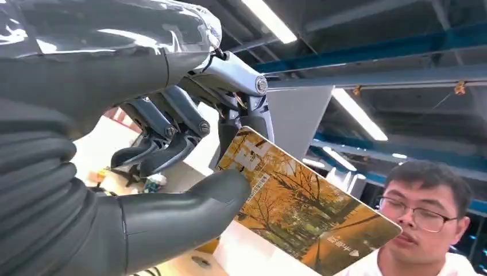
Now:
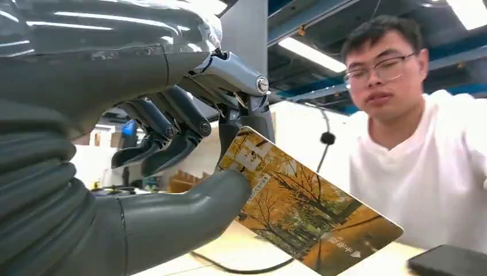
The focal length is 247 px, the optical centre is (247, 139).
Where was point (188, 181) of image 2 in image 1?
hidden
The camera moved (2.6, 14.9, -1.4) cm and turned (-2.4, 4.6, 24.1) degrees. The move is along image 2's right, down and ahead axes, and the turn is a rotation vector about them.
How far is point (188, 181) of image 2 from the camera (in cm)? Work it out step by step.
In image 1: hidden, so can't triangulate
Depth ≈ 90.7 cm
